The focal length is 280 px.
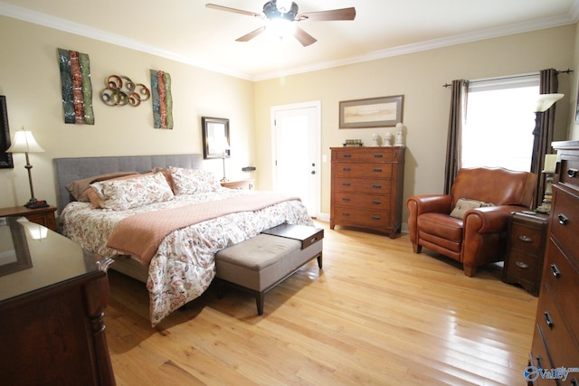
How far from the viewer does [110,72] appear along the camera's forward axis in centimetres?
349

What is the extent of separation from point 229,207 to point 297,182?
8.81ft

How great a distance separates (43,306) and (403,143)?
428 centimetres

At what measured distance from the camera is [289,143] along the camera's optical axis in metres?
5.30

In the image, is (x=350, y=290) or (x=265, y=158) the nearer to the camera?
(x=350, y=290)

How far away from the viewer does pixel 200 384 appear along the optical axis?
1600 mm

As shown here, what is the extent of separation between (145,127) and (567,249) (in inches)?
170

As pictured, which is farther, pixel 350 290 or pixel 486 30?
pixel 486 30

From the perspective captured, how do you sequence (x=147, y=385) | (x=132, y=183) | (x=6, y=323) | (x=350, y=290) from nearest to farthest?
(x=6, y=323) < (x=147, y=385) < (x=350, y=290) < (x=132, y=183)

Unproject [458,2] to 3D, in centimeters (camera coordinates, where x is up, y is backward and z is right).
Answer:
(186, -274, 164)

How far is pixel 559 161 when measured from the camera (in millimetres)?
1298

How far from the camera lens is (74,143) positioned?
3266 mm

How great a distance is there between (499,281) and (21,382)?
3.43 m

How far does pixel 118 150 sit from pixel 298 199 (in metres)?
2.41

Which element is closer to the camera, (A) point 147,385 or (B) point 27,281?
(B) point 27,281

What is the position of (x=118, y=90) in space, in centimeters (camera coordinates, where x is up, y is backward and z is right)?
(129, -355, -215)

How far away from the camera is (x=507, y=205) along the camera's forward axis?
122 inches

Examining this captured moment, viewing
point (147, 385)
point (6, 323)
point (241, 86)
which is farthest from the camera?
point (241, 86)

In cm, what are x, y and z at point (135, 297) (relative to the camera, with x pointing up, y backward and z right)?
(-94, -253, -139)

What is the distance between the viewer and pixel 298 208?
11.4 feet

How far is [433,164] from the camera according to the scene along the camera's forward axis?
4.02 m

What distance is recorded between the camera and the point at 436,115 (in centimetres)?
391

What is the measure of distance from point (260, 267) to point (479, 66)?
3698 millimetres
